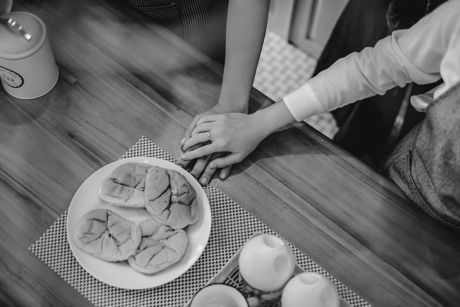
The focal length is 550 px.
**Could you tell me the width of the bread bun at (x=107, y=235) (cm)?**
11.2

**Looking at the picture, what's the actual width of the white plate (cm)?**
24.8

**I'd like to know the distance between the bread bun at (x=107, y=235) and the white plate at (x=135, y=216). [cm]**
6.7

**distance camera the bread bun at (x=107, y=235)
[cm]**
92.5

